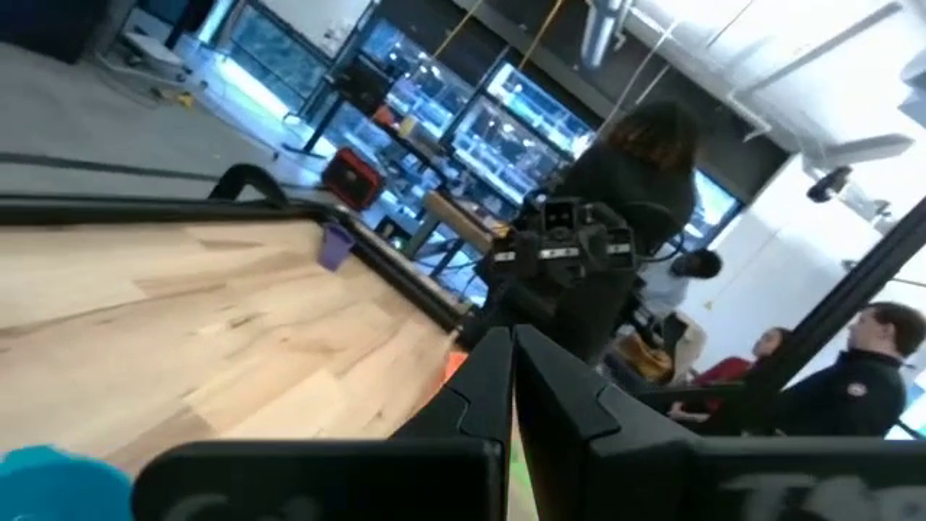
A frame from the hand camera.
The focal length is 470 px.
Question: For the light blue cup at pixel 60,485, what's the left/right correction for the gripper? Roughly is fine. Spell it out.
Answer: left nineteen centimetres

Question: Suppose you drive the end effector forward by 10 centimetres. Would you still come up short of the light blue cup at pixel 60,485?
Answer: no

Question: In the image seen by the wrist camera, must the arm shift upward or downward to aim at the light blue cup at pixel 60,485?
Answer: down

